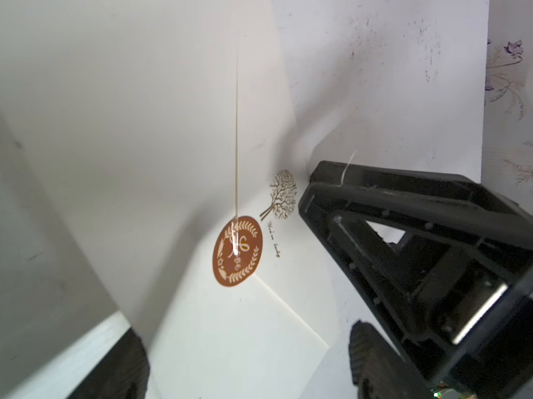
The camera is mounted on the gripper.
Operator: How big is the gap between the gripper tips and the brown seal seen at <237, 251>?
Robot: About 1.8 inches.
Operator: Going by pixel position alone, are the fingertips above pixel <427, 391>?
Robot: Yes.
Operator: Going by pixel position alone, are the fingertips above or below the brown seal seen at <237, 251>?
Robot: Below.
